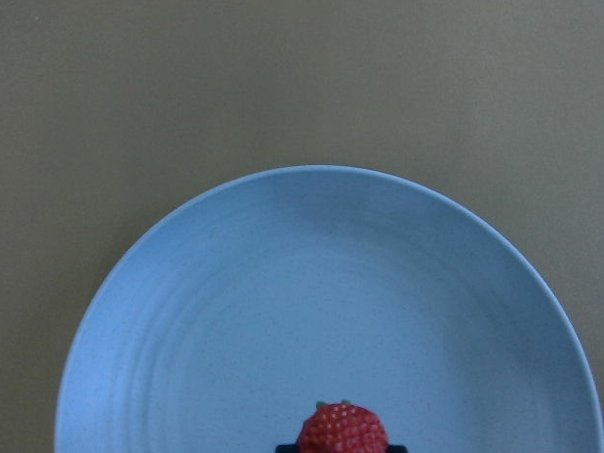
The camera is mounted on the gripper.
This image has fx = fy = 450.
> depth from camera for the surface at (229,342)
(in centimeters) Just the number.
21.7
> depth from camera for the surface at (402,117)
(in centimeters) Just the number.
23.4
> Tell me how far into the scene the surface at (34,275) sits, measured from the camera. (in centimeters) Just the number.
23.9
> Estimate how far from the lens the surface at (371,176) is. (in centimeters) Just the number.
19.9
